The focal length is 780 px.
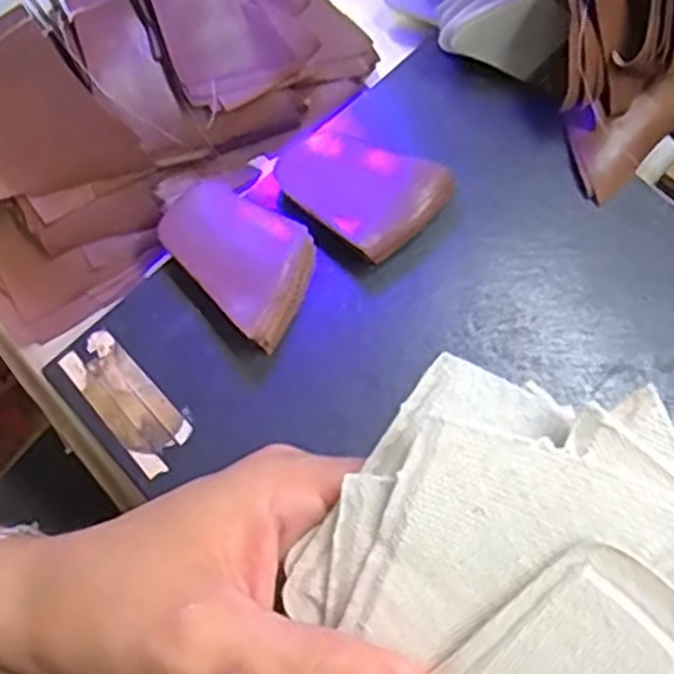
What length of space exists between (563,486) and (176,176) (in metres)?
0.337

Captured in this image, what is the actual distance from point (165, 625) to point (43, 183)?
12.23 inches

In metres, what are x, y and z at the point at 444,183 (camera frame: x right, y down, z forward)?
(0.056, -0.080, 0.409)

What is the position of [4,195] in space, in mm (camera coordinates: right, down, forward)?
(-176, -75, 412)

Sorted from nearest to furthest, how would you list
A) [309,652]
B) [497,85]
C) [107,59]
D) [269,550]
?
[309,652]
[269,550]
[107,59]
[497,85]

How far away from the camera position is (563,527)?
0.524ft

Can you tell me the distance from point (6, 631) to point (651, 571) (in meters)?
0.157

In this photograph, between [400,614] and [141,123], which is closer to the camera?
[400,614]

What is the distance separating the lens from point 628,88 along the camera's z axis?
0.411 m

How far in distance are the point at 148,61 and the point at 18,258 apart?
0.435 ft

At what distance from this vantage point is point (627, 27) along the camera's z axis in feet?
1.279

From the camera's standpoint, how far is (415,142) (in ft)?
1.441

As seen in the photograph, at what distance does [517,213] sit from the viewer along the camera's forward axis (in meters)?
0.424

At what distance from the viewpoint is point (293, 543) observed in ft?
0.628

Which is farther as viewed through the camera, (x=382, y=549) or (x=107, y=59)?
(x=107, y=59)

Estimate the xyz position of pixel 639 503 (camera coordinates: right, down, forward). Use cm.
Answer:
(5.9, 3.2, 15.3)

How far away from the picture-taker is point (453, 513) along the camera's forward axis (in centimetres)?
16.9

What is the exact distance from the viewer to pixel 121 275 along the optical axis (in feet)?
1.457

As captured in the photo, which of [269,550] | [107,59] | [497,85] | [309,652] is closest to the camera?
[309,652]

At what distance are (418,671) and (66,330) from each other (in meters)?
0.330

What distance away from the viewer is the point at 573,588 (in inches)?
6.14

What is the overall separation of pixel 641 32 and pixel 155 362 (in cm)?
29.8

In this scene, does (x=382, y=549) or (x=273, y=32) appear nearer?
(x=382, y=549)
